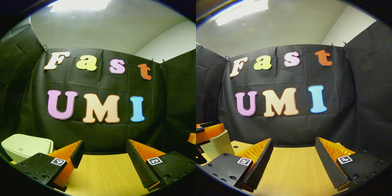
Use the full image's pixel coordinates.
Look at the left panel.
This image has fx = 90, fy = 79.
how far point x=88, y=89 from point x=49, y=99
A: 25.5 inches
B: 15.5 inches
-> B
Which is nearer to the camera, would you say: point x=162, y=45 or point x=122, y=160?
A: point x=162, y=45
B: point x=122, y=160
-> B
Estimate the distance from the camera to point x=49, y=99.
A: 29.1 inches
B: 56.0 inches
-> A
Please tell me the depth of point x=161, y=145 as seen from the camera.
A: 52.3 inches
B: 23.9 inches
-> B
